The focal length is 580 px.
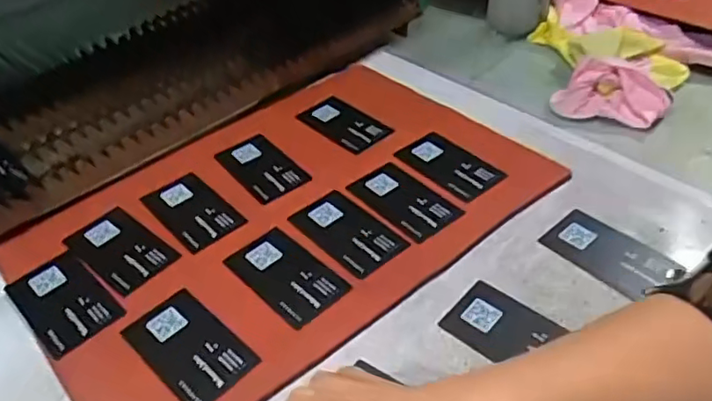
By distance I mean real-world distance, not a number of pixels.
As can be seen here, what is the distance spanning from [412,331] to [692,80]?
0.416 meters

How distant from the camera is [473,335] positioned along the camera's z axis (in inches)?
14.58

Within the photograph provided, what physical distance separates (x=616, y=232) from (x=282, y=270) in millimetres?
247

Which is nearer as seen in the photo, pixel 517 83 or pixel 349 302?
pixel 349 302

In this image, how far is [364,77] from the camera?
61.7 cm

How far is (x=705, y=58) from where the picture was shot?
59.1 centimetres

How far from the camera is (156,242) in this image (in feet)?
1.442

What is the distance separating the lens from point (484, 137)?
529 millimetres

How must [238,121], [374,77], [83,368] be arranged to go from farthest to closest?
[374,77], [238,121], [83,368]

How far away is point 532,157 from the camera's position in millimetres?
497

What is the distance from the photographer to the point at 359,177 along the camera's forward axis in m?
0.489

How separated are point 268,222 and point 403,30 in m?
0.367

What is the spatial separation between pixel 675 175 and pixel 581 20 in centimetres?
25.3

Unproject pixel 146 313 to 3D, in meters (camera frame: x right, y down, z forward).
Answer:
(-0.141, 0.076, 0.390)

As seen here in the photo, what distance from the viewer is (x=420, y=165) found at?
49.8 centimetres

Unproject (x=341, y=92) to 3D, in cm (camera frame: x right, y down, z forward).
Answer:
(-1.5, -11.2, 59.8)

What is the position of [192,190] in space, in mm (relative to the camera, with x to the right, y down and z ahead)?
(-137, -9, 486)

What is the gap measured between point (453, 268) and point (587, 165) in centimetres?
17.5

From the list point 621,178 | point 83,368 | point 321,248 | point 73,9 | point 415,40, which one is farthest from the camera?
point 73,9

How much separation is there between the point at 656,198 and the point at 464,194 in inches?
5.98

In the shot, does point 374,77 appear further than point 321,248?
Yes

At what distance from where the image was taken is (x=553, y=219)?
1.443 ft

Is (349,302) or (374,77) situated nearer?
(349,302)
